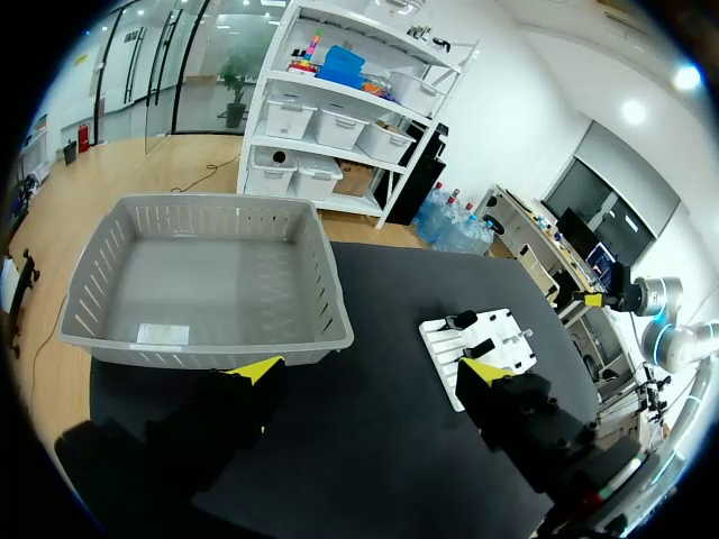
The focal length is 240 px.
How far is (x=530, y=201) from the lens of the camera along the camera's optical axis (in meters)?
2.60

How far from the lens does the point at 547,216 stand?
2.40 m

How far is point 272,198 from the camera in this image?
327 millimetres

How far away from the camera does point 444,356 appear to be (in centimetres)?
34.2

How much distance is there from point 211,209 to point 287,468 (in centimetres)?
35.6

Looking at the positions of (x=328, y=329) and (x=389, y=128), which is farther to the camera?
(x=389, y=128)

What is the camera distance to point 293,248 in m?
0.38

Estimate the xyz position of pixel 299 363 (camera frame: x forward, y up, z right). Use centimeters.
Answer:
(25.6, -10.5, -8.4)

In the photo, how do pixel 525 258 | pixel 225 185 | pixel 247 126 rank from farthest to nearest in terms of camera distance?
pixel 225 185 > pixel 525 258 > pixel 247 126

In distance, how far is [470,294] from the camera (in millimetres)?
497

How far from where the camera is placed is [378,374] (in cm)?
28.8

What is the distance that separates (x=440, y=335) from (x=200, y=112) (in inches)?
134.03

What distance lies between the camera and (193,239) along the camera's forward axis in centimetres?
29.8

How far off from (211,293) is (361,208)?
64.39 inches

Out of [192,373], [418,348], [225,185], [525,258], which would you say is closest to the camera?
[192,373]

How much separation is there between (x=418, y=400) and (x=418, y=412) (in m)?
0.02

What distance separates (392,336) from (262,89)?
135.1cm

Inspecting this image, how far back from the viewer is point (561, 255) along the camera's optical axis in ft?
5.55

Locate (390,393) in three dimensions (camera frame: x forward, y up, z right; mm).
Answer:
(275, -153, 25)

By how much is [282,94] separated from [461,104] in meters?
1.48

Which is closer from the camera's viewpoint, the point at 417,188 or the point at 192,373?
the point at 192,373

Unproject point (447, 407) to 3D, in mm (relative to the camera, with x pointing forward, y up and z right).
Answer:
(288, -190, 110)
